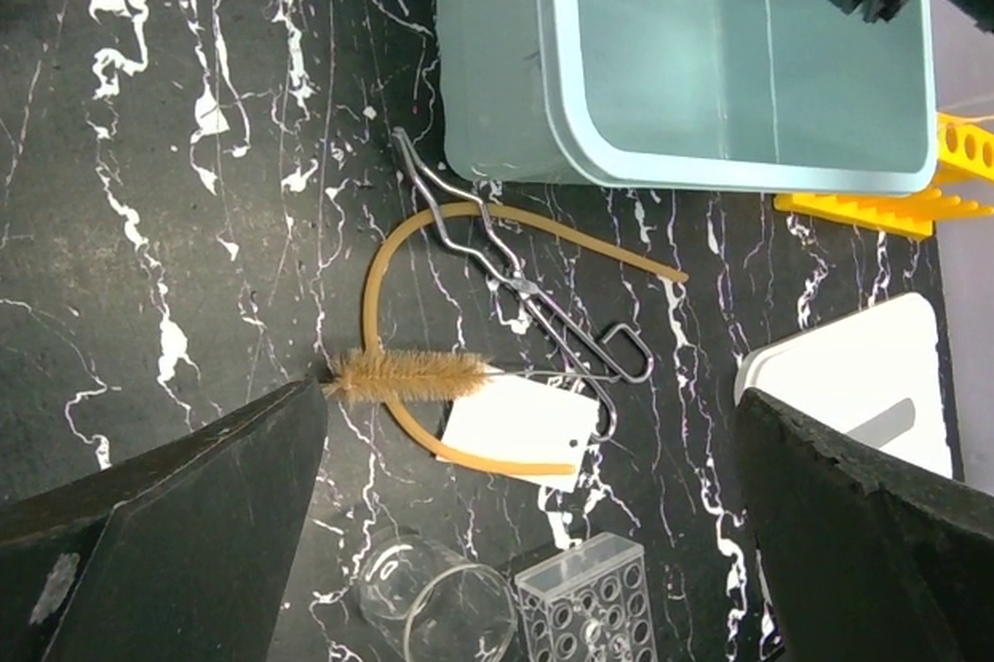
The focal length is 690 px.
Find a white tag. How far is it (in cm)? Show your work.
Position in the image: (524, 422)
Edge pixels: (510, 460), (536, 383)
Size in the image = √((536 − 510)² + (460 − 383)²) = 81 px
Real size ≈ 4.8 cm
Distance from the camera = focal length × real size / size in the image = 690 × 4.8 / 81 = 40.9 cm
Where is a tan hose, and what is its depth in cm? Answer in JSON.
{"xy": [459, 208], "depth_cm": 39.1}
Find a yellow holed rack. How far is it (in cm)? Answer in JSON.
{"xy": [977, 155], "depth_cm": 57.2}
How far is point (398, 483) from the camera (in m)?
0.374
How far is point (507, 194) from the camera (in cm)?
41.5
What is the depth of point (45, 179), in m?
0.285
